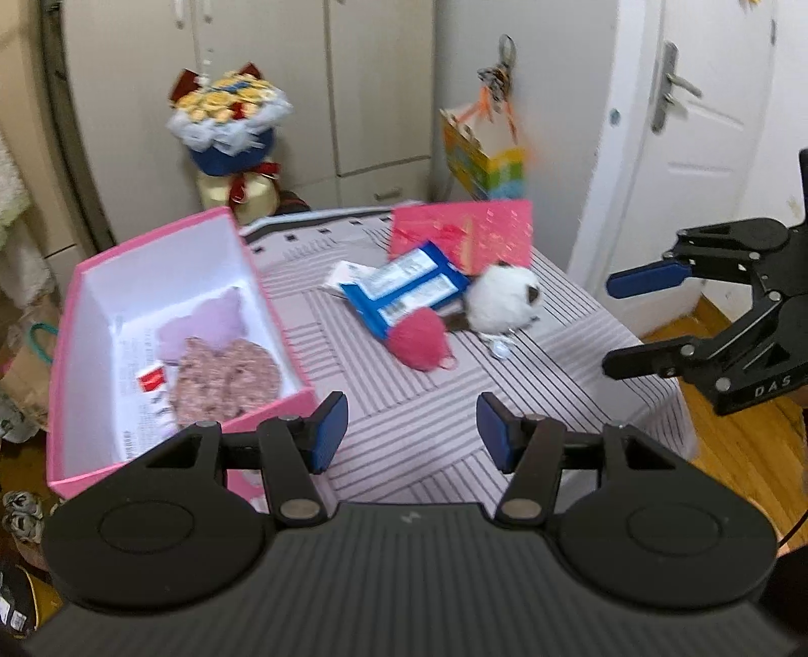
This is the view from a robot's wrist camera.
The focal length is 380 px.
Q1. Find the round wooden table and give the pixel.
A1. can't see any round wooden table

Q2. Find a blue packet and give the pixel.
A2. 404,288

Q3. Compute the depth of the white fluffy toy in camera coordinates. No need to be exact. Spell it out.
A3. fifteen inches

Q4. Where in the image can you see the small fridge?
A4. not in view

